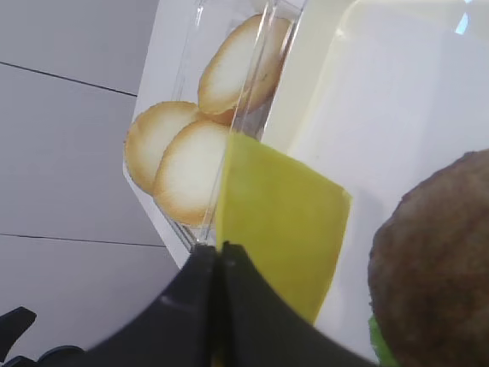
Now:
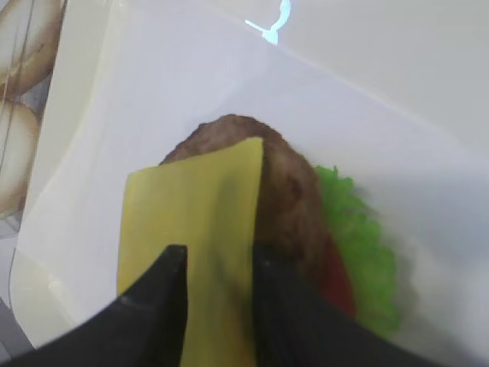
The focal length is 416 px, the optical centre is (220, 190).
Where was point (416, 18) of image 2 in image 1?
out of view
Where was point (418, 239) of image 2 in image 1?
out of view
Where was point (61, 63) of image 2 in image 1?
[281, 90]
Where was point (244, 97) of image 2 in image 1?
out of view
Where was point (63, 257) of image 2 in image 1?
hidden
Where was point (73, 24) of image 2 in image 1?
[296, 54]
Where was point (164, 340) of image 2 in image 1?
on the gripper
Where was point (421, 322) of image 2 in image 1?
out of view
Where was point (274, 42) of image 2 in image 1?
out of view
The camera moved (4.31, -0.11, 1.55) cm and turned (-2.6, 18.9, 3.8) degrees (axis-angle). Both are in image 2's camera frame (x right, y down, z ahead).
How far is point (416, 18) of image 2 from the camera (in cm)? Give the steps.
In image 1: out of view, so can't triangulate
Estimated depth ≈ 14.1 cm
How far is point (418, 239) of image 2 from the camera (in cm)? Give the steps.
In image 1: out of view, so can't triangulate
Estimated depth ≈ 13.7 cm
